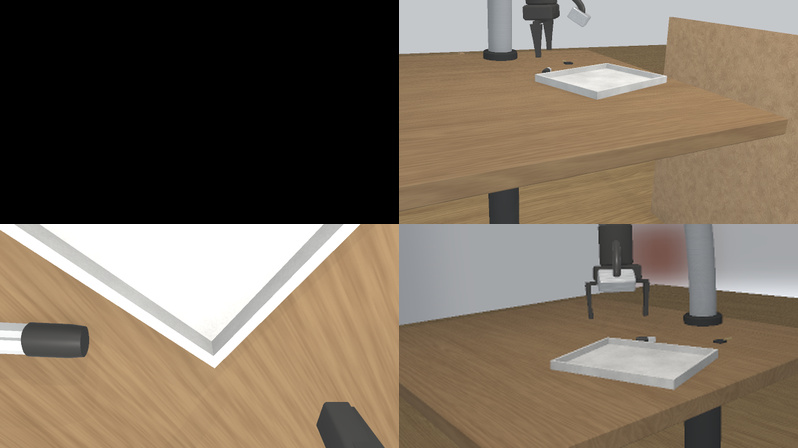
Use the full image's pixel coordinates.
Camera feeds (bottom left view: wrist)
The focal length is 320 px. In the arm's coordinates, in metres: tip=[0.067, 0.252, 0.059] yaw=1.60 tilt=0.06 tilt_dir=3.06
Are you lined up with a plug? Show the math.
Plug: pixel (44, 340)
Where the gripper would land: (164, 321)
Gap right in the picture ~ -0.048 m
Gap up in the picture ~ -0.001 m
Picture right, in the arm's axes = (cos(yaw), sin(yaw)) = (cos(1.60), sin(1.60)) = (-0.029, 1.000)
Picture up, in the arm's axes = (-sin(yaw), cos(yaw)) = (-1.000, -0.029)
Move = gap right * picture right + gap up * picture up = -0.048 * (-0.029, 1.000) + (-0.001) * (-1.000, -0.029) = (0.002, -0.048) m
Target = tip + move = (0.067, 0.252) + (0.002, -0.048) = (0.069, 0.204) m
Length of the move = sqrt(0.002**2 + (-0.048)**2) = 0.048 m
Lined up (within 0.02 m)? 0.048 >= 0.02, so no
